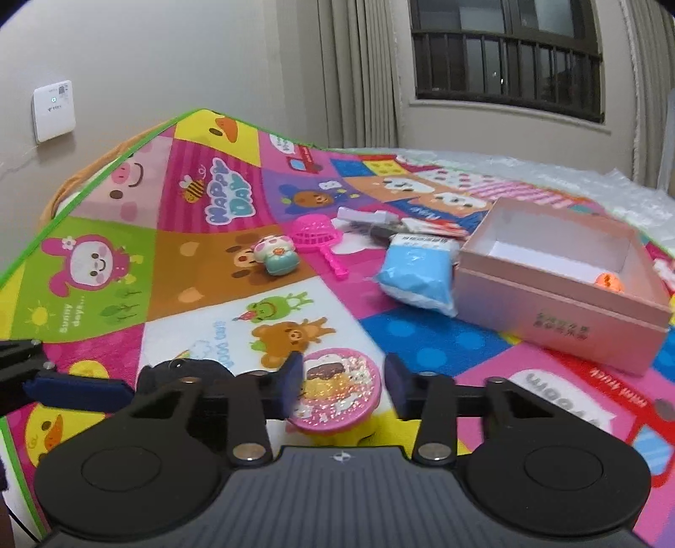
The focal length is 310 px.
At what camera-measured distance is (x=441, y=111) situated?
5.968ft

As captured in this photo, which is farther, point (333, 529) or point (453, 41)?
point (453, 41)

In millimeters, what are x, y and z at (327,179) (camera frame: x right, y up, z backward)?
(-36, 233, -688)

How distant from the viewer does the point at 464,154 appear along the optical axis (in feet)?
3.590

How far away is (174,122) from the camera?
1.580 ft

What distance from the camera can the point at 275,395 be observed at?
3.63 inches

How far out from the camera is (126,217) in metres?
0.374

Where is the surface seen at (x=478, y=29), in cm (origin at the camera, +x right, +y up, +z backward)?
(92.5, 173.3, -147.0)

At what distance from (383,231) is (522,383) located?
25.7 cm

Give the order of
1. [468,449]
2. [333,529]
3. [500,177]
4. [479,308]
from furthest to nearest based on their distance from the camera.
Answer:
[500,177] → [479,308] → [468,449] → [333,529]

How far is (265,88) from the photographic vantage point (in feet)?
4.127

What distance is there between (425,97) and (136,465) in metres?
2.304

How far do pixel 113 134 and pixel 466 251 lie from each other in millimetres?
1006

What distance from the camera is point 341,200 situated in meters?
0.594

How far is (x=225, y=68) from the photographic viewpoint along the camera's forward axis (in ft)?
3.283

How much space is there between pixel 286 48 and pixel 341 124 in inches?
31.29

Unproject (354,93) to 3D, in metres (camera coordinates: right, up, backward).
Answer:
(0.077, 1.291, -1.876)

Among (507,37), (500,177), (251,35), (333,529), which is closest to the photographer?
(333,529)

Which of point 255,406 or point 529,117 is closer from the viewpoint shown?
point 255,406

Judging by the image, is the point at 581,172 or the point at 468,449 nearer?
the point at 468,449

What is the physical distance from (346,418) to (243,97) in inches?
55.69

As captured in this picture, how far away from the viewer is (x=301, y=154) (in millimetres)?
715

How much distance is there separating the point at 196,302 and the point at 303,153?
53.1 cm
